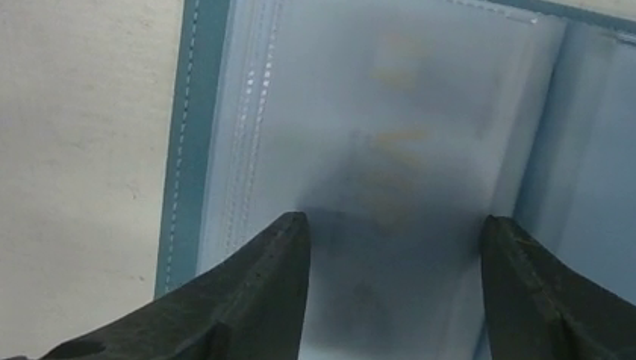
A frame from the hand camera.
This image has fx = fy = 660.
closer: pixel x=15, y=34 or pixel x=447, y=62: pixel x=447, y=62
distant one of pixel x=229, y=153, pixel x=568, y=153: pixel x=229, y=153
Euclidean distance pixel x=229, y=153 to pixel x=568, y=153: 7.7 cm
